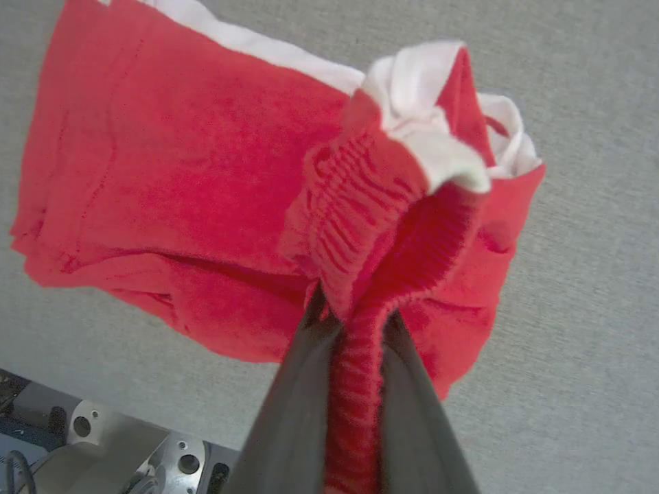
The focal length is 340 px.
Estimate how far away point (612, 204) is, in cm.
15.7
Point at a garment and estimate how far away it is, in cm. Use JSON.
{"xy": [246, 173], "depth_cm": 14.7}
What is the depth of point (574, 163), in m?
0.15
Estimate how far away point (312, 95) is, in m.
0.14
